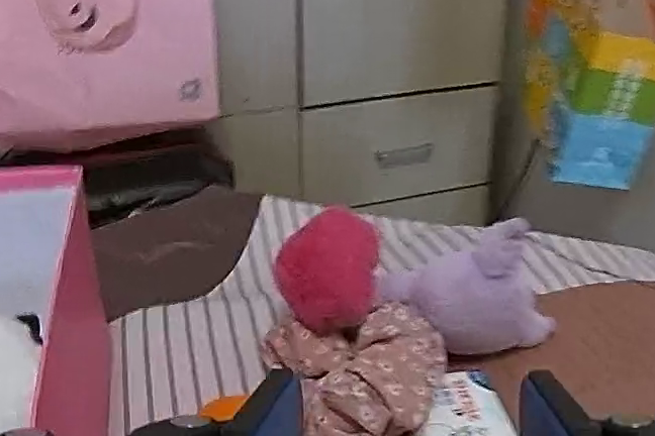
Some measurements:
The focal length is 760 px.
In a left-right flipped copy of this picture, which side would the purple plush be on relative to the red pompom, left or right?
left

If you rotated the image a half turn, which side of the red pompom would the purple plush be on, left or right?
left

